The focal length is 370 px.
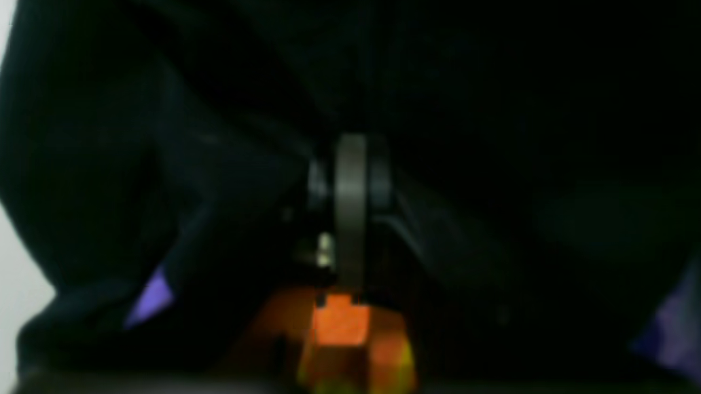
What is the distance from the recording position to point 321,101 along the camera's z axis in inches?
5.05

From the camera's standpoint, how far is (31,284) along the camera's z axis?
169 millimetres

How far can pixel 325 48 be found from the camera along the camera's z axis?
12.6 centimetres

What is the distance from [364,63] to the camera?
12.5 centimetres

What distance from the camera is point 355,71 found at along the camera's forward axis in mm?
126

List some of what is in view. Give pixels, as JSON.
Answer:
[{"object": "black cloth", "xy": [535, 107]}]

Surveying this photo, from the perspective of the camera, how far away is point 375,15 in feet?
0.399

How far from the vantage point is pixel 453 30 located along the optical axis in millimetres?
120

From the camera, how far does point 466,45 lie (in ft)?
0.397
